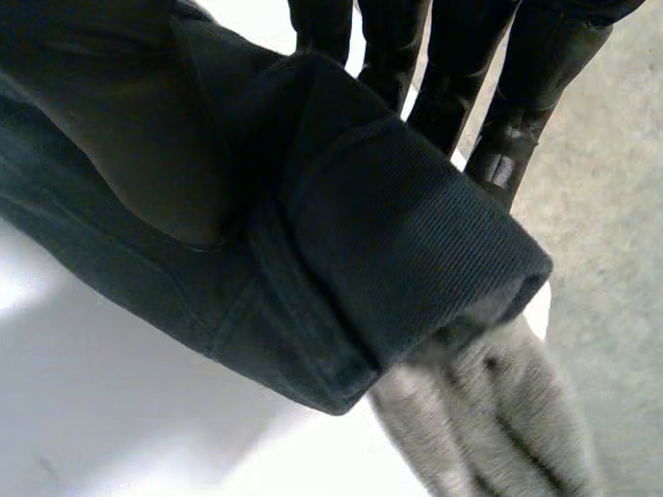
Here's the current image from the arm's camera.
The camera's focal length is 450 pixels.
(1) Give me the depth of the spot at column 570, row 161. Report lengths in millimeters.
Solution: 626 millimetres
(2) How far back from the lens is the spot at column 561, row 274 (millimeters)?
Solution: 685 millimetres
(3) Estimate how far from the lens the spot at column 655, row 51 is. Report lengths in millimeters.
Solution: 542 millimetres
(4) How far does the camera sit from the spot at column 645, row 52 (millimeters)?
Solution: 546 millimetres
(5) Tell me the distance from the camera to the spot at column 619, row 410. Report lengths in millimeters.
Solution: 719 millimetres
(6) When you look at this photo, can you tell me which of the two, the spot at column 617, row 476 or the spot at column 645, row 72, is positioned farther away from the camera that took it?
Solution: the spot at column 617, row 476
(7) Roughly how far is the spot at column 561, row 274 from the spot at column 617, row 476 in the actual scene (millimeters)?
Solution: 385 millimetres
